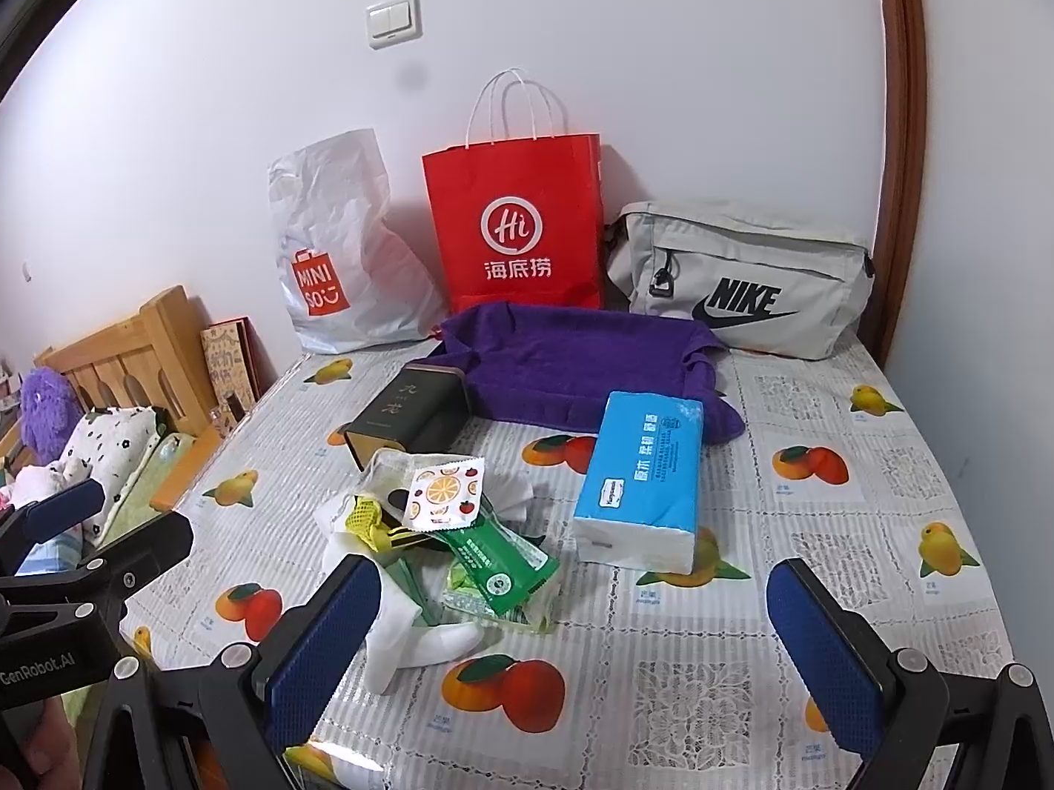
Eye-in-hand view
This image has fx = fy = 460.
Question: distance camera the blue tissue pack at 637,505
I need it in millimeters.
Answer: Maybe 317mm.

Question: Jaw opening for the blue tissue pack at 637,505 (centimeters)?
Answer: It's about 8.3cm across.

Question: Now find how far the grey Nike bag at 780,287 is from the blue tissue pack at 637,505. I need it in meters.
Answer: About 0.382m, straight-line.

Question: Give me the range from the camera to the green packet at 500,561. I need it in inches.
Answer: 12.0in from the camera.

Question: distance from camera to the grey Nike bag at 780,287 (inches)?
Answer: 20.6in, roughly.

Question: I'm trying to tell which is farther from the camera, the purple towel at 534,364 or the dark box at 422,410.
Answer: The purple towel lies farther out.

